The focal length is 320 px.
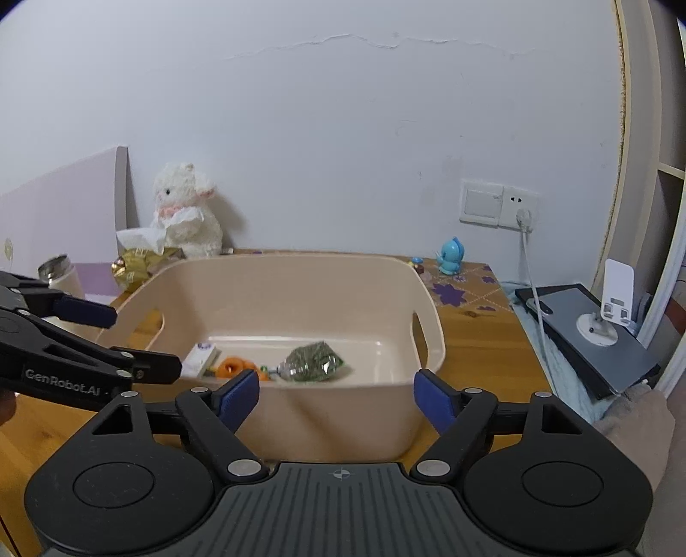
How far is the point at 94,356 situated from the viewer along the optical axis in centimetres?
11.4

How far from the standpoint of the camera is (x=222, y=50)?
481 mm

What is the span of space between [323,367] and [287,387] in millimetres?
148

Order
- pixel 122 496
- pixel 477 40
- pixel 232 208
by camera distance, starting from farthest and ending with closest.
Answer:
1. pixel 232 208
2. pixel 477 40
3. pixel 122 496

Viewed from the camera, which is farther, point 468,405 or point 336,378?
point 336,378

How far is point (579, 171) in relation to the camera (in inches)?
19.75

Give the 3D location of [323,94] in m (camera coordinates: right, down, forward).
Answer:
(-0.030, -0.392, 0.522)

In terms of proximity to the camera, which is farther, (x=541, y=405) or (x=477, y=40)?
(x=477, y=40)

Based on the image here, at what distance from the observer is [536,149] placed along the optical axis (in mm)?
504

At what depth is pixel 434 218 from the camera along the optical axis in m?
0.619

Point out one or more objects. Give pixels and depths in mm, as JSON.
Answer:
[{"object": "beige plastic basin", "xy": [300, 279], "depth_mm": 376}, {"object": "white box", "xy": [198, 359], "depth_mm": 360}, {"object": "green packet", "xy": [315, 362], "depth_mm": 339}]

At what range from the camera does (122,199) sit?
63.6 cm

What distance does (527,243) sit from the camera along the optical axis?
607mm

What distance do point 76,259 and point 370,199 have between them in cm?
81.9

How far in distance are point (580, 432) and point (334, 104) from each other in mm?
625

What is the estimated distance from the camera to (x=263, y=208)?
0.659m

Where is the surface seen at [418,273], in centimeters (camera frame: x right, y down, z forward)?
(14.9, -5.1, 59.3)

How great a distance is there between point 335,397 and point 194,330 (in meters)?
0.276
